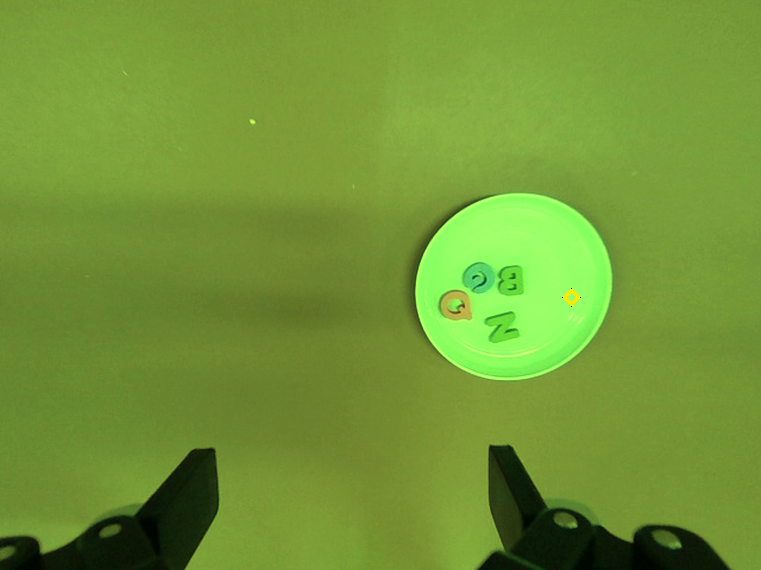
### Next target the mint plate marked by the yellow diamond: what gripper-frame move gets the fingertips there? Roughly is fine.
Right: 8 inches, up: 0 inches, forward: 13 inches.

